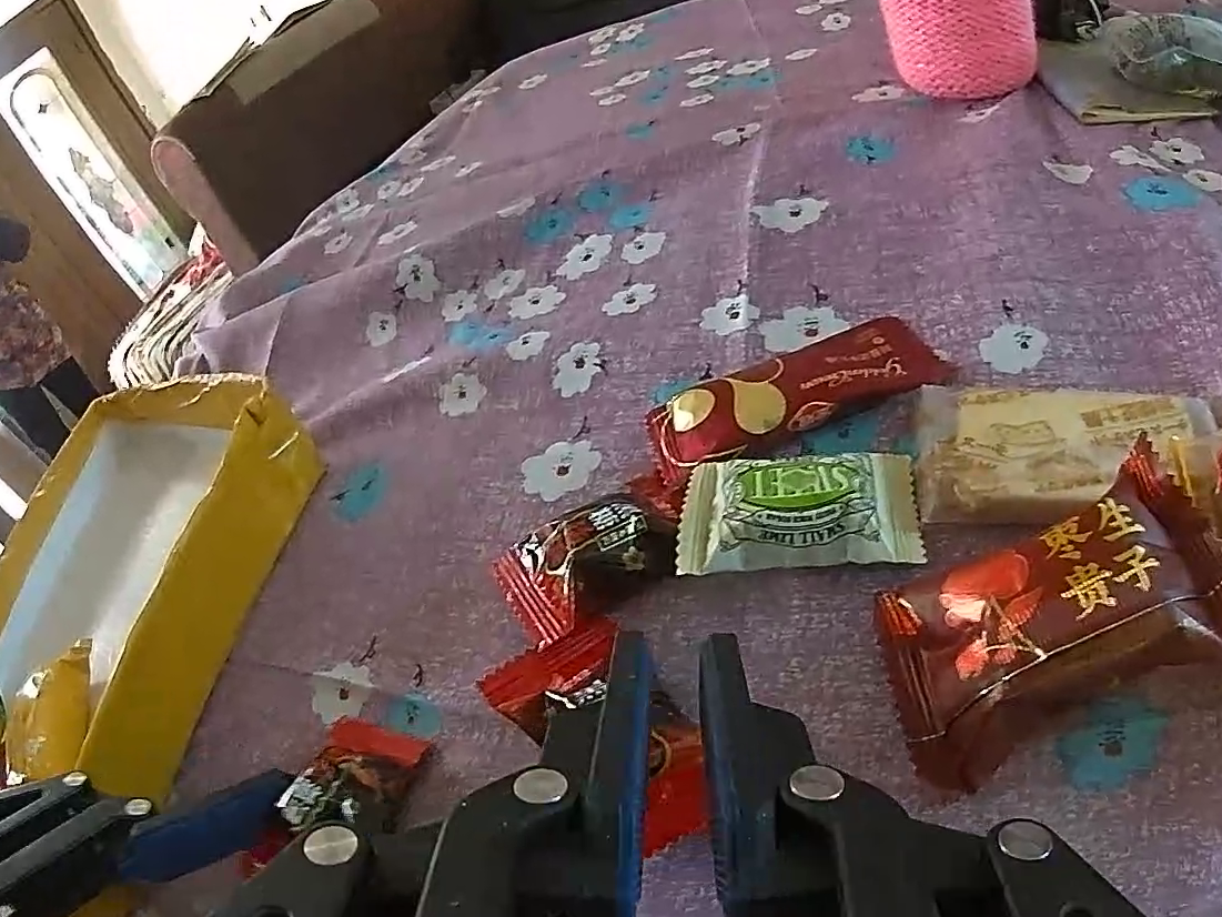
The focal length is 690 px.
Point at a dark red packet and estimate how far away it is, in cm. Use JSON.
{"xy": [746, 411], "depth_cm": 17.8}
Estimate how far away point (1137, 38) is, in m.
0.216
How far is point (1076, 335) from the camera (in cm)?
16.7
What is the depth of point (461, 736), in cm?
15.9
